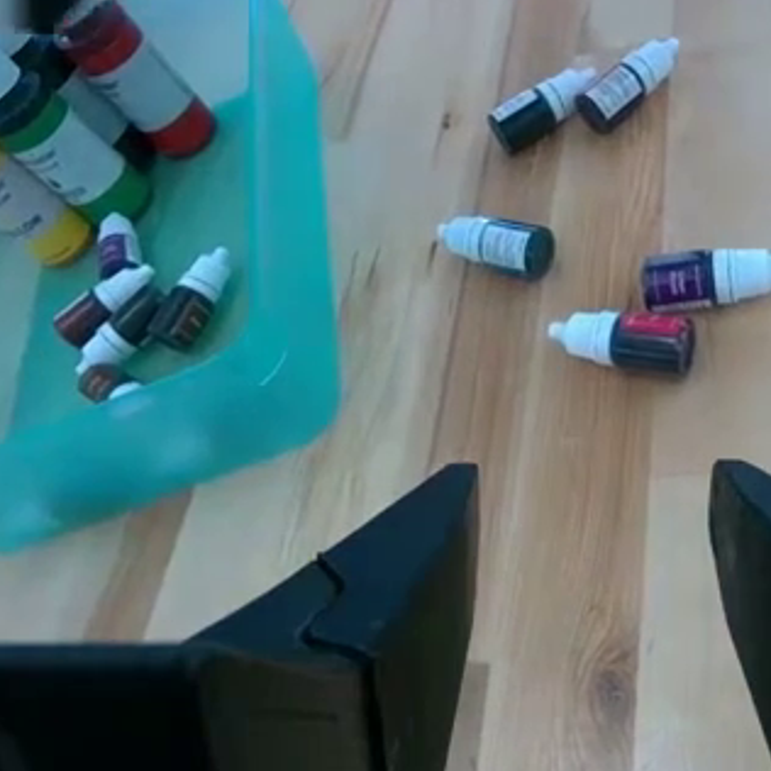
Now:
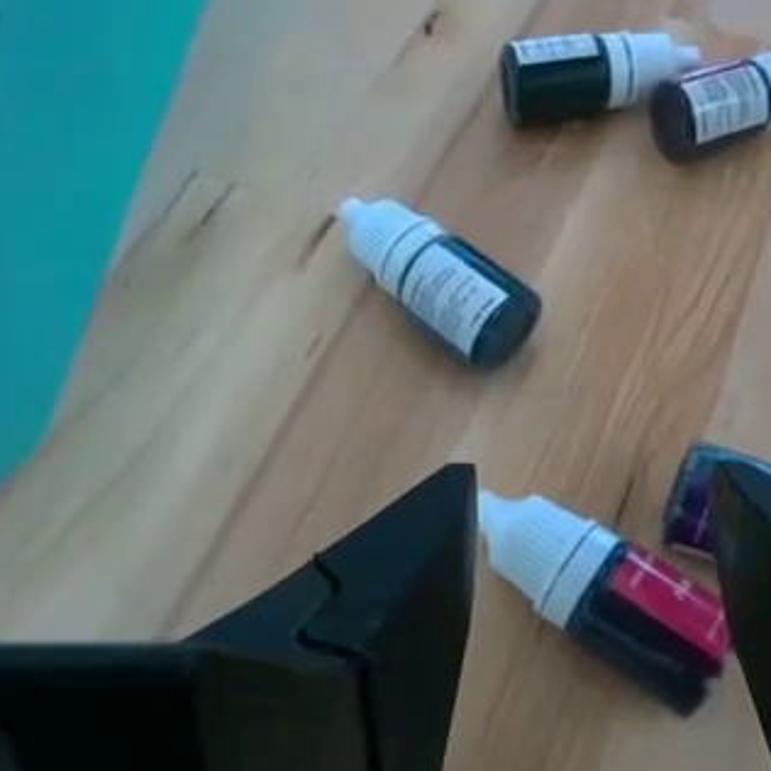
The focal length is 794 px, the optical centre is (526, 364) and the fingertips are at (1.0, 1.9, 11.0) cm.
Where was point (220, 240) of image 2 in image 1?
[383, 279]
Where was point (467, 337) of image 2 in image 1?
[520, 260]
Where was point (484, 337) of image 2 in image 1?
[528, 257]
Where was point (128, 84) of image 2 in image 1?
[310, 222]
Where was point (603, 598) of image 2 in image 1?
[621, 337]
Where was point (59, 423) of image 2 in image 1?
[346, 388]
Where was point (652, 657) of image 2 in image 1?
[650, 351]
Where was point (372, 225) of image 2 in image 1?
[454, 233]
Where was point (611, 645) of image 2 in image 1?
[634, 358]
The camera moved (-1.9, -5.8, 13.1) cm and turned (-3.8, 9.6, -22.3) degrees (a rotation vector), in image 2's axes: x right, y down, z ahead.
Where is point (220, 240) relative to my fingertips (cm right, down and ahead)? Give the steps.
In image 1: (383, 279)
Lens distortion: small
Without the rotation = (383, 279) rotated by (3.8, -9.6, 22.3) degrees = (298, 145)
Shift in y = 145 − 240 = -95 px
Pixels from centre = 145 − 364 = -219 px
Depth = (focal length × move down − pixels from centre × move ahead) / shift = (794 × (-5.8) − (-219) × 13.1) / (-95) = (-4605.2 − (-2868.9)) / (-95) = -1736.3 / (-95) = 18.3 cm
Right of the camera = (x − centre x) × depth / focal length = (220 − 526) × 18.3 / 794 = -7.1 cm
Down from the camera = (y − centre y) × depth / focal length = (240 − 364) × 18.3 / 794 = -2.9 cm
Offset = (right, down, depth) − fingertips = (-7.1, -2.9, 18.3) − (1.0, 1.9, 11.0) = (-8.1, -4.8, 7.3) cm
Between the fingers? no
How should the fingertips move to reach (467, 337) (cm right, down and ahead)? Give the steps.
In image 1: (520, 260)
Lens distortion: small
Without the rotation = (520, 260) rotated by (3.8, -9.6, 22.3) degrees = (440, 185)
Shift in y = 185 − 337 = -152 px
Pixels from centre = 185 − 364 = -179 px
Depth = (focal length × move down − pixels from centre × move ahead) / shift = (794 × (-5.8) − (-179) × 13.1) / (-152) = (-4605.2 − (-2344.9)) / (-152) = -2260.3 / (-152) = 14.9 cm
Right of the camera = (x − centre x) × depth / focal length = (467 − 526) × 14.9 / 794 = -1.1 cm
Down from the camera = (y − centre y) × depth / focal length = (337 − 364) × 14.9 / 794 = -0.5 cm
Offset = (right, down, depth) − fingertips = (-1.1, -0.5, 14.9) − (1.0, 1.9, 11.0) = (-2.1, -2.4, 3.9) cm
Between the fingers? no
